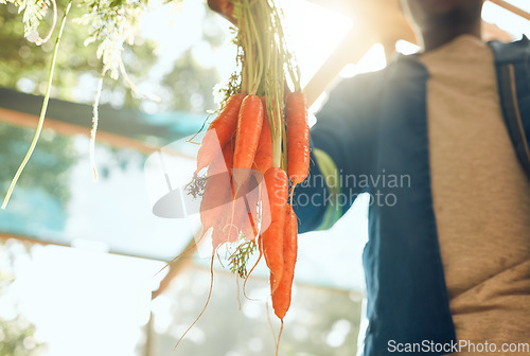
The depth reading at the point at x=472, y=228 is 1036 millimeters.
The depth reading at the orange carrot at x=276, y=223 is 768 millimeters.
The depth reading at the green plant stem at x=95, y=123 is 756 millimeters.
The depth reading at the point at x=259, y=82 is 775 millimeters.
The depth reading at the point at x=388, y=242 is 1063 millimeters.
